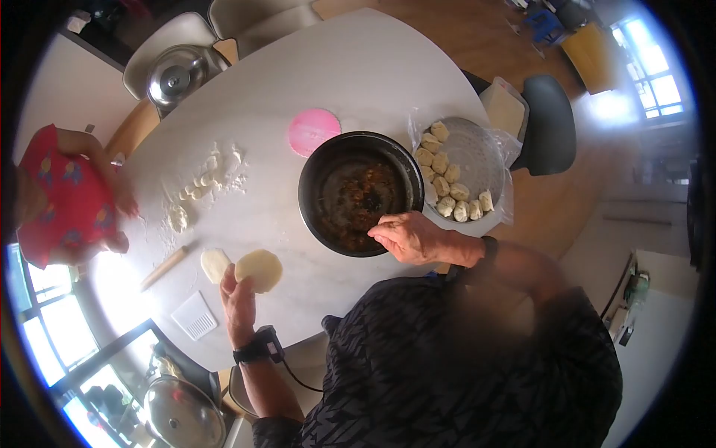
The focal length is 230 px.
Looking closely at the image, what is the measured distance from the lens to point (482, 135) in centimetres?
56.2

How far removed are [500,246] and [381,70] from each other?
525mm

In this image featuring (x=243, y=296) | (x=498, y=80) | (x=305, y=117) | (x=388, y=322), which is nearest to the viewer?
(x=388, y=322)

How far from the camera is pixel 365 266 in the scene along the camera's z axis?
1.824 feet

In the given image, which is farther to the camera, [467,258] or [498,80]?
[498,80]

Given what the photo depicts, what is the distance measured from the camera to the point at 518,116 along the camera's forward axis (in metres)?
0.792

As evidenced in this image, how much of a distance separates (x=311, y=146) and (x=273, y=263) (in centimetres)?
29.4

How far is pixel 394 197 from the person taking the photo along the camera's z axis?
21.49 inches

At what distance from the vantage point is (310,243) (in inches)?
21.80

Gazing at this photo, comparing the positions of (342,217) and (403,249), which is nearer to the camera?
(403,249)

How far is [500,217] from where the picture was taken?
1.735 ft

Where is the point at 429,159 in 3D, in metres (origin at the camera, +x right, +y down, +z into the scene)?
(0.182, -0.139, 0.545)

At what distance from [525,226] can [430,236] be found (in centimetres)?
195.6

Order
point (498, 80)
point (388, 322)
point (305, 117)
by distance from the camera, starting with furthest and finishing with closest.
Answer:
point (498, 80)
point (305, 117)
point (388, 322)

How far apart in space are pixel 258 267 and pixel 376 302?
0.742 ft

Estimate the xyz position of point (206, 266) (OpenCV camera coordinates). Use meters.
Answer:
(-0.419, 0.143, 0.525)

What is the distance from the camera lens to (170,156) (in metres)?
0.505

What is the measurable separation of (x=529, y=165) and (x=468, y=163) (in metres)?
0.491

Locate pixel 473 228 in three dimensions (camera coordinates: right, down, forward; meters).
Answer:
(0.307, 0.036, 0.553)

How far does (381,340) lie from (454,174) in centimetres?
44.5

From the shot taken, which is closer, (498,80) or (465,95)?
(465,95)

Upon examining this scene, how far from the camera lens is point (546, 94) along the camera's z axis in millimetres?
678

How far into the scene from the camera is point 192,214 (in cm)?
51.9
